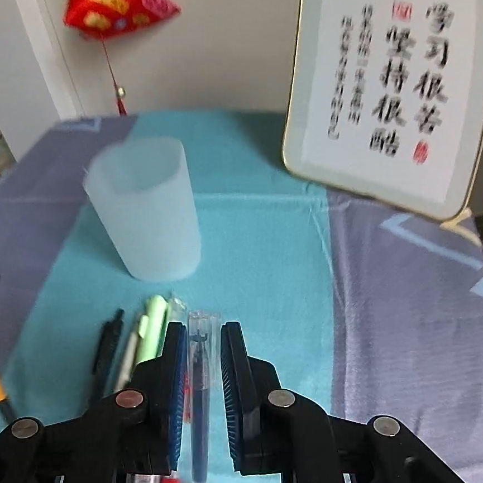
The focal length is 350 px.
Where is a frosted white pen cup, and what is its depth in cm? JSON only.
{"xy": [144, 213], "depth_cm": 22.1}
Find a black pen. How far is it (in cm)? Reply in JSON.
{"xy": [108, 345], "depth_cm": 24.4}
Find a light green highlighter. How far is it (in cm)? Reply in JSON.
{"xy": [153, 324], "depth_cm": 24.3}
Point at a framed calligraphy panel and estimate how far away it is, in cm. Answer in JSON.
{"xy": [388, 80], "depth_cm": 25.2}
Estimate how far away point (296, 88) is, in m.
0.302
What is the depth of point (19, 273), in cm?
31.1
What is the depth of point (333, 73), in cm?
27.7
